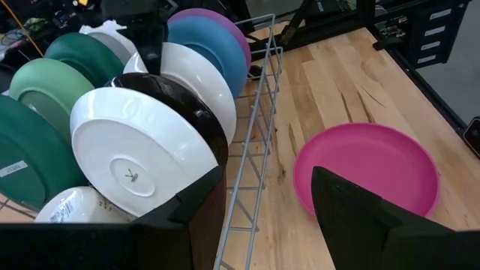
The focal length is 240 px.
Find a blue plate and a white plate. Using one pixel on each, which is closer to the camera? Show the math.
Blue plate: at (196, 32), depth ≈ 43.0 cm
White plate: at (144, 154), depth ≈ 27.6 cm
Comparison: 27.6 < 43.0
Answer: white plate
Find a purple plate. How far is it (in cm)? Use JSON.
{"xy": [200, 12], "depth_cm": 43.8}
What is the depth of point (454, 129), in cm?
38.1
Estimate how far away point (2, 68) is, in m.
1.608
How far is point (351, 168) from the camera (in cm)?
39.3
